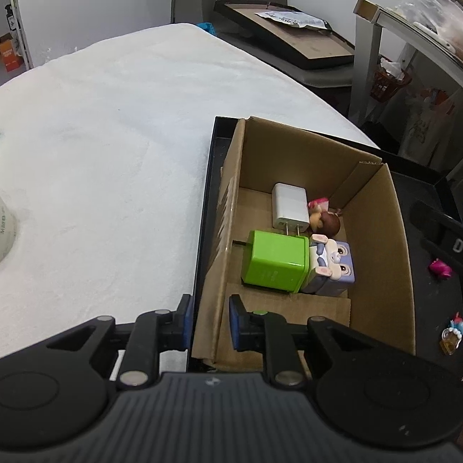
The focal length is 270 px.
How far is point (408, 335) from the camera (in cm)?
14.6
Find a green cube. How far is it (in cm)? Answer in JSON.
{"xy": [274, 262], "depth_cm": 20.7}
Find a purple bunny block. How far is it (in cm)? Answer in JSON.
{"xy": [334, 265], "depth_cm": 21.5}
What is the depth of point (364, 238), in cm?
23.8
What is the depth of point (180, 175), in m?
0.30
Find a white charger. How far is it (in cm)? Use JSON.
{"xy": [290, 207], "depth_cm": 25.8}
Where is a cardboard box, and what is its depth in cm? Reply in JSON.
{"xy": [373, 228], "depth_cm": 22.3}
